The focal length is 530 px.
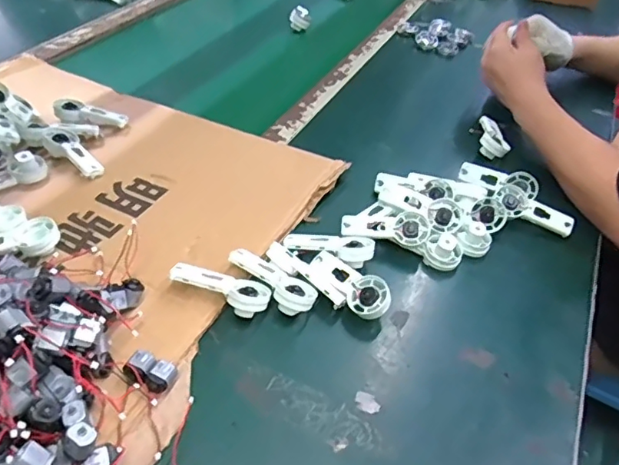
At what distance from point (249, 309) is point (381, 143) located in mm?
330

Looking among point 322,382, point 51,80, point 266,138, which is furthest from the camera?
point 51,80

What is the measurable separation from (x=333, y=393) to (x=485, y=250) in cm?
24.2

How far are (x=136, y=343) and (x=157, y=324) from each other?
0.026 metres

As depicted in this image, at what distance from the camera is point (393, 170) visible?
64.6cm

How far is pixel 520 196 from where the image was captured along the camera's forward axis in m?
0.612

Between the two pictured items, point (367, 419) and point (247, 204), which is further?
point (247, 204)

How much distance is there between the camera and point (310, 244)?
0.547 m

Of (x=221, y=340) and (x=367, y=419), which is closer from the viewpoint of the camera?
(x=367, y=419)

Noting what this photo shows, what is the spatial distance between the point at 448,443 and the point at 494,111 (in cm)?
51.8

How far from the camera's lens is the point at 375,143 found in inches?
27.71

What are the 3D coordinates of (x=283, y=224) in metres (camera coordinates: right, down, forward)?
(-0.029, -0.008, 0.568)

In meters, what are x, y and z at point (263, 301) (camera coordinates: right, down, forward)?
(-0.043, 0.064, 0.490)

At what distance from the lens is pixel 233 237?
1.810 ft

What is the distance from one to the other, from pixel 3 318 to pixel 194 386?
156 mm

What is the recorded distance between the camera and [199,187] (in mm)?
608

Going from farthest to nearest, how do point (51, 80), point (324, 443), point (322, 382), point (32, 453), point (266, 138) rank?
1. point (51, 80)
2. point (266, 138)
3. point (322, 382)
4. point (324, 443)
5. point (32, 453)

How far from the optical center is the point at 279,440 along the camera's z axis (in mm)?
413

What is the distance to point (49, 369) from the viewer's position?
0.371 metres

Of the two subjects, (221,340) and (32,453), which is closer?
(32,453)

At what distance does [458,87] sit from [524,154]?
0.652 ft

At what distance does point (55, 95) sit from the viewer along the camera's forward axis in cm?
77.3

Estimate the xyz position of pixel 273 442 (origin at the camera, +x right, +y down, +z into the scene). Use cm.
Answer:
(-2.8, 16.3, 41.1)
